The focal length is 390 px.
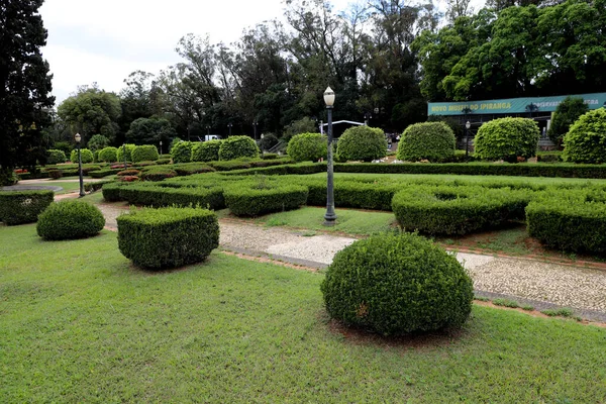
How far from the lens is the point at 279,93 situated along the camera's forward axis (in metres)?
46.0

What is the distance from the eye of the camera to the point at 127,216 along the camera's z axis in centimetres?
600

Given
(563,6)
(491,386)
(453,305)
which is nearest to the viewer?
(491,386)

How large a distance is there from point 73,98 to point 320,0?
32.3m

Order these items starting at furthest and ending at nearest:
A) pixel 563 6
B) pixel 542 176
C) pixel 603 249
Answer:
pixel 563 6
pixel 542 176
pixel 603 249

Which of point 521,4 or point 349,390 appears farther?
point 521,4

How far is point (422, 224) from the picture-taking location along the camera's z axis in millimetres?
7602

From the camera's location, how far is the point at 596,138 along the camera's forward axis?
16062 millimetres

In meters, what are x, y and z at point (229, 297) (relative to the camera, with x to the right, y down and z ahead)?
(-0.85, 1.11, 4.57)

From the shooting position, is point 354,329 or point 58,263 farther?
point 58,263

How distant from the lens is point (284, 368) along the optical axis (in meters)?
3.08

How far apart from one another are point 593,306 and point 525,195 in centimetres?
399

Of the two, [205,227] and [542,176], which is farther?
[542,176]

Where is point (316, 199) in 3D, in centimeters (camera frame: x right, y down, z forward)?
(42, -8, 1214)

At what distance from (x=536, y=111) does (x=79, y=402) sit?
123 ft

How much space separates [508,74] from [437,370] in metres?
37.2

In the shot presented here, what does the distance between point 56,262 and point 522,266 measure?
739 centimetres

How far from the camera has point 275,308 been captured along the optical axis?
420 cm

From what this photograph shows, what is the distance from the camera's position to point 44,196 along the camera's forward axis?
38.4 feet

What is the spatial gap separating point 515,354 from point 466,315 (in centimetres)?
47

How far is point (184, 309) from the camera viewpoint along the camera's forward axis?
4.25 metres

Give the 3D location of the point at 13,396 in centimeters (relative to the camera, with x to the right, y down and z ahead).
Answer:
(-211, 142, 286)

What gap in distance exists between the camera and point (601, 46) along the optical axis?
27922mm
